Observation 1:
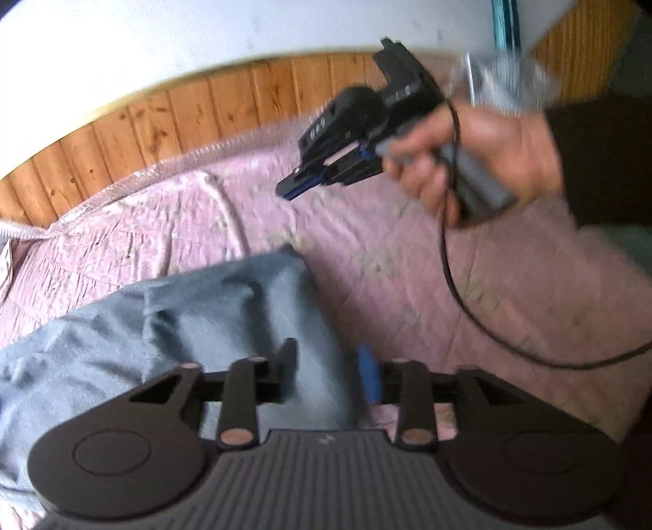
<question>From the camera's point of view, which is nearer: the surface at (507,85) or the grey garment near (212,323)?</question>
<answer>The grey garment near (212,323)</answer>
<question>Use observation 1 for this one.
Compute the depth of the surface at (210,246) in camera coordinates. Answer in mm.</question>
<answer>Around 407 mm</answer>
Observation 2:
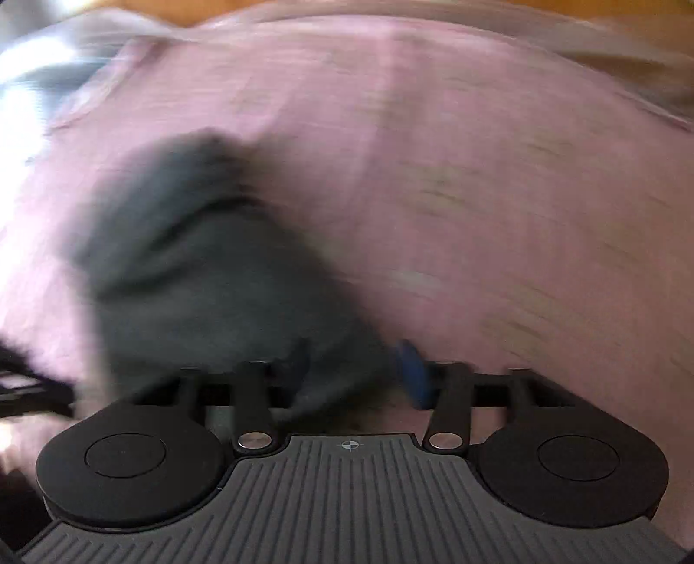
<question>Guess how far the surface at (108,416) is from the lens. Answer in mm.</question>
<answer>Around 58 mm</answer>
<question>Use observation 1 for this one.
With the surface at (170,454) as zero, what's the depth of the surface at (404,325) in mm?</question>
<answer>Around 248 mm</answer>
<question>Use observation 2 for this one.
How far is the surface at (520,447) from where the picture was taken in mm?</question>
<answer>Around 53 mm</answer>
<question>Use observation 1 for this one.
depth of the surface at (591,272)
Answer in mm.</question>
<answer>Around 324 mm</answer>
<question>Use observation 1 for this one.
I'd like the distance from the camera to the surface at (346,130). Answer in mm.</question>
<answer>Around 250 mm</answer>
